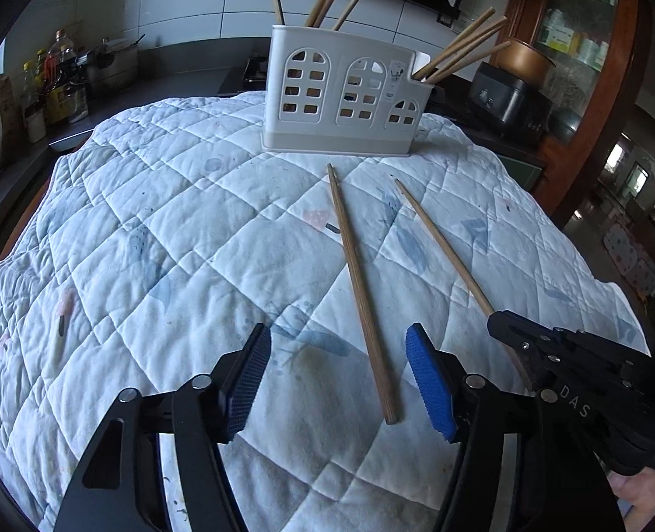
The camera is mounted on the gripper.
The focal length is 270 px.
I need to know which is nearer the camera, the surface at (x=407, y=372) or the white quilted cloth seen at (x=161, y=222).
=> The surface at (x=407, y=372).
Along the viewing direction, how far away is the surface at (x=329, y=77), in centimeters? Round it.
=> 22 centimeters.
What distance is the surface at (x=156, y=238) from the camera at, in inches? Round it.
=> 7 inches.
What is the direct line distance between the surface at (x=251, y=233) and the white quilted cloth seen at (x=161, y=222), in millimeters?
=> 78 millimeters.
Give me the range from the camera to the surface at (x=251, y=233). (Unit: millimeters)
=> 191 millimeters.
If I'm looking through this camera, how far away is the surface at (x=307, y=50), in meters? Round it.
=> 0.20 meters.
